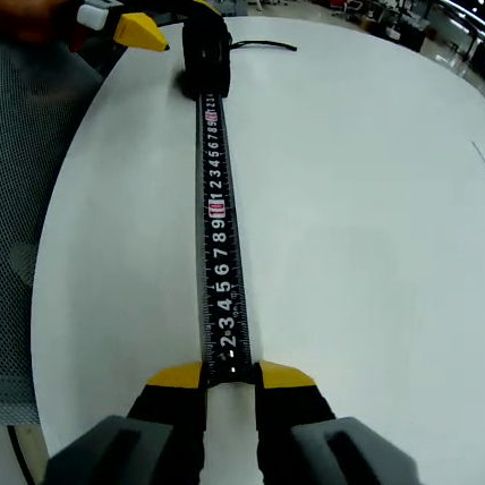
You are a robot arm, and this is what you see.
**Quick one: is the numbered dark blade under 4 cm wide? (Y/N)**
Y

**Compute the depth of the numbered dark blade in camera coordinates. No need to be exact. Tell me briefly.**
Somewhere near 11 cm.

